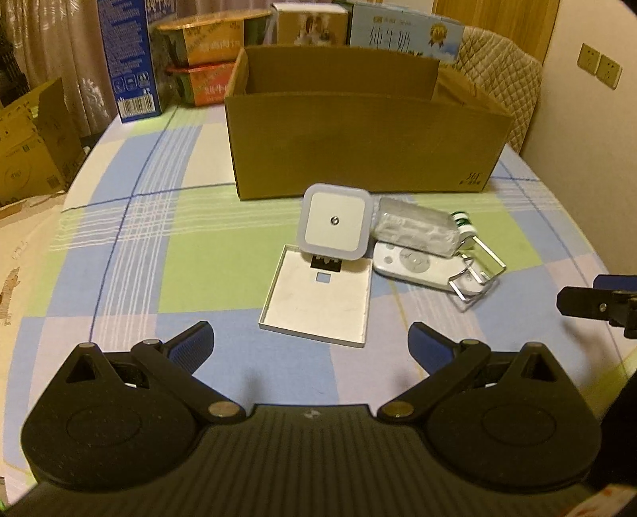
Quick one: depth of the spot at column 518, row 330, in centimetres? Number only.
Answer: 23.9
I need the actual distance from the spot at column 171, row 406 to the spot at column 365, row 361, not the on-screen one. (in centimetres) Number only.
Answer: 19.2
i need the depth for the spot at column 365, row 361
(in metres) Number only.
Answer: 0.224
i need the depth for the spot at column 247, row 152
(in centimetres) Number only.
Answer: 28.5
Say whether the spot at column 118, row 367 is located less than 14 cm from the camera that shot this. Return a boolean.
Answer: true
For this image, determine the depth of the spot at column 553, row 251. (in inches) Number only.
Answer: 12.2
